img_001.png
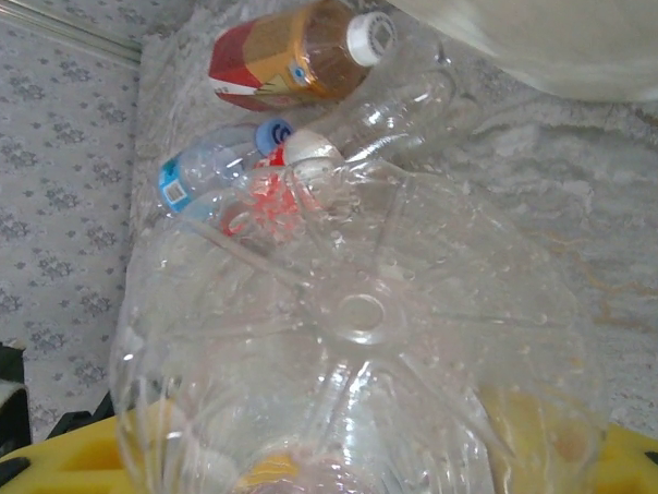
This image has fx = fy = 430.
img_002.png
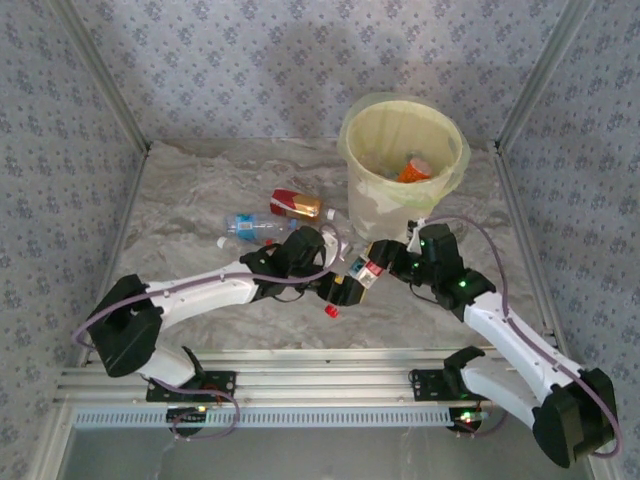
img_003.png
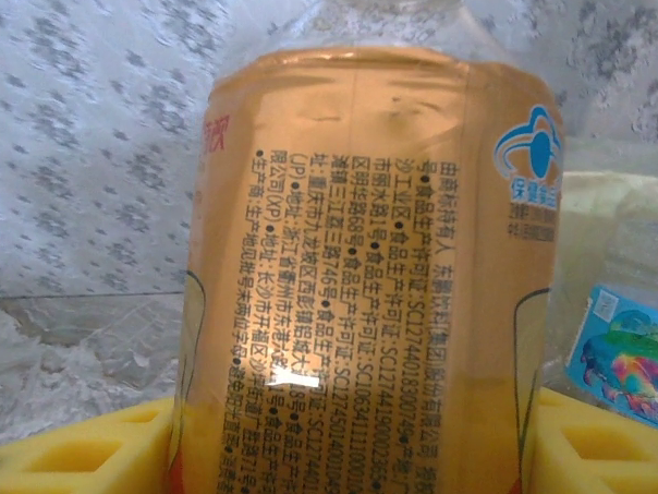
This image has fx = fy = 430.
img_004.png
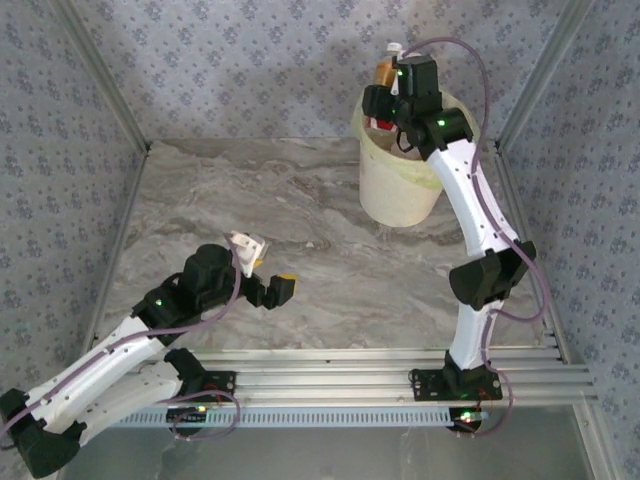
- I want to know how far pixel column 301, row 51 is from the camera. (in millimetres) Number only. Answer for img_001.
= 284
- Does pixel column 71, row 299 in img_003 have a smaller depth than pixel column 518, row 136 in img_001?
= no
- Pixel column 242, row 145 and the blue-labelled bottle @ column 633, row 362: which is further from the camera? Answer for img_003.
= blue-labelled bottle @ column 633, row 362
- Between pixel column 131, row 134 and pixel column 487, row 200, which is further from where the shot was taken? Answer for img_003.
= pixel column 131, row 134
